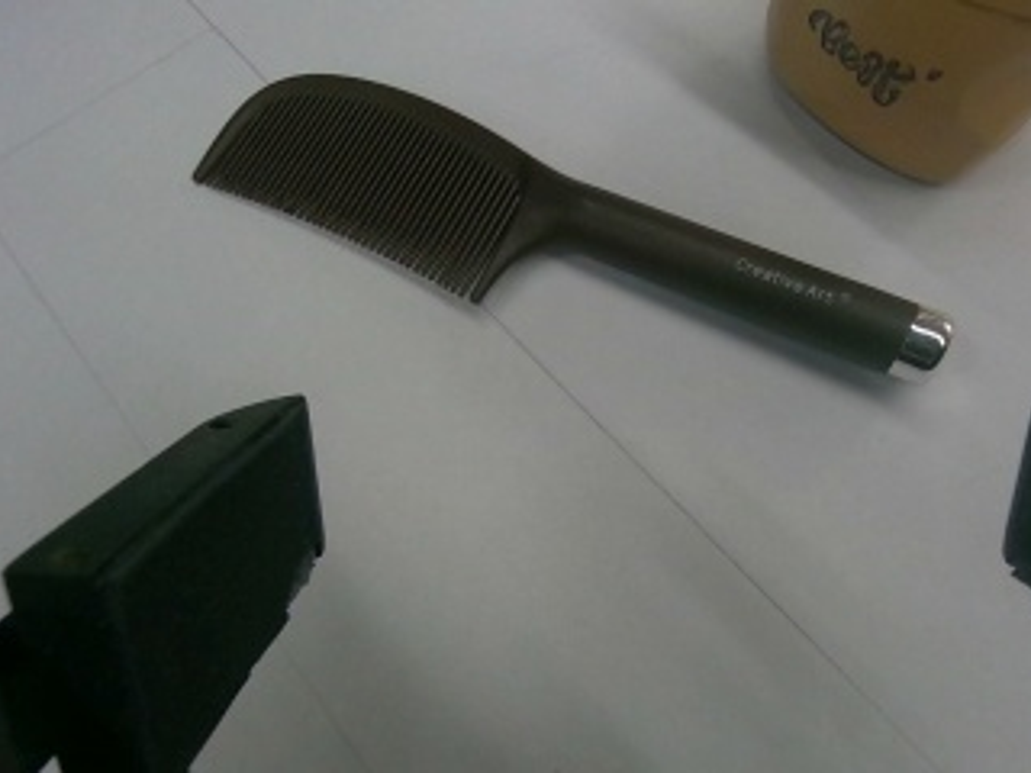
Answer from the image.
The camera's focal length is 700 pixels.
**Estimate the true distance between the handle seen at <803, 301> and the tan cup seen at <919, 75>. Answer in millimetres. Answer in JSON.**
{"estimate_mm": 62}

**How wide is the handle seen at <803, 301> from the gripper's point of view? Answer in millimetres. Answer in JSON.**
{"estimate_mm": 18}

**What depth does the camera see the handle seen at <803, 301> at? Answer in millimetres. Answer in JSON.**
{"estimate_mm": 172}

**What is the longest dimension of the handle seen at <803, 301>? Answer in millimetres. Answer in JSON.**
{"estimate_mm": 102}

